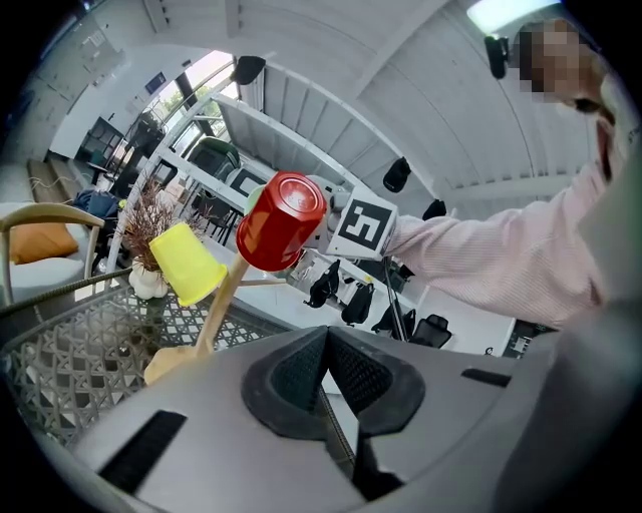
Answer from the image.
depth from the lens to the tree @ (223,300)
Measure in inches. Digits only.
6.5
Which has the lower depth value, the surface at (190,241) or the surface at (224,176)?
surface at (190,241)
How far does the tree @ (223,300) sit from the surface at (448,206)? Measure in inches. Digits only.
106.8
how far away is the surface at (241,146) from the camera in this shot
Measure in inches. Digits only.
40.6
